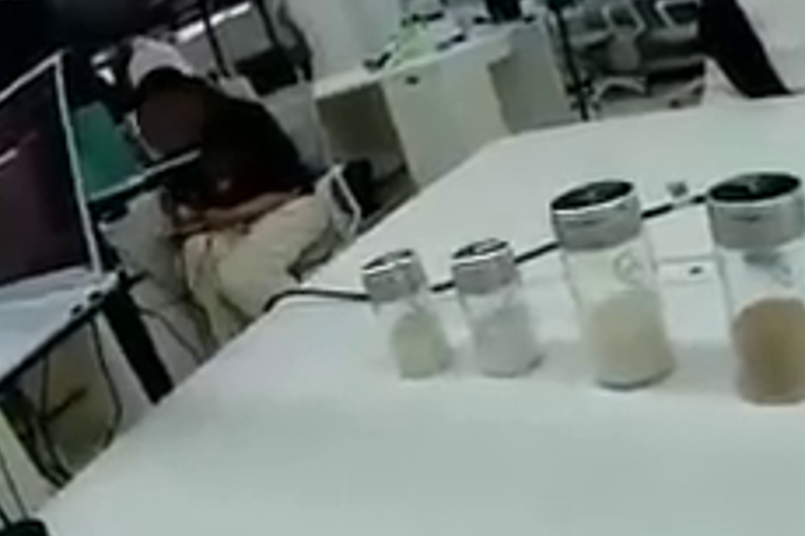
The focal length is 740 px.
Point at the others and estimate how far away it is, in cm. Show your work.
Location: (617, 285)
Endpoints: (587, 183), (636, 387)
Size in the image = sqrt((636 - 587)^2 + (387 - 183)^2) = 210 px
Actual size: about 13.1 cm
Depth = focal length * actual size / size in the image = 740 * 13.1 / 210 = 46.2 cm
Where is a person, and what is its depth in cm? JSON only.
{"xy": [229, 159], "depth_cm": 215.8}
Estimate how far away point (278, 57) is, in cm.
544.8
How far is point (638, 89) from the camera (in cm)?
464.9
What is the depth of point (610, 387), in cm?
47.3
